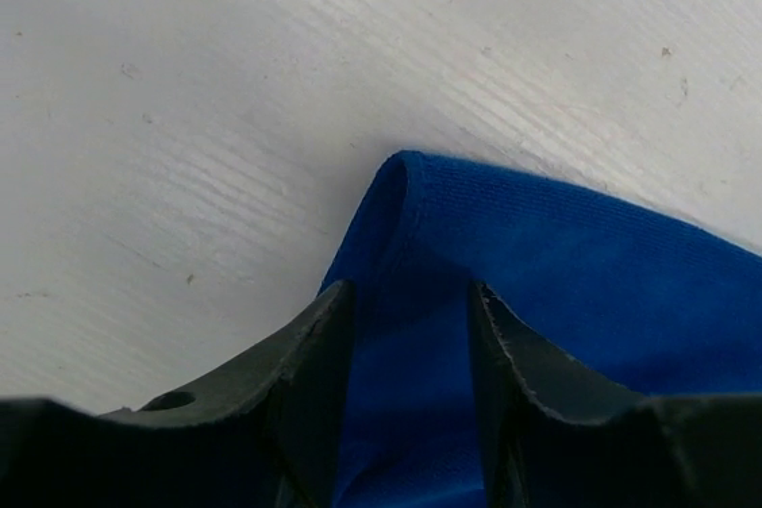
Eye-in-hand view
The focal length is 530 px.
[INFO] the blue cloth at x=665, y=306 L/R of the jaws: right
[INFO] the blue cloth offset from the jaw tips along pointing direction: 0.6 cm
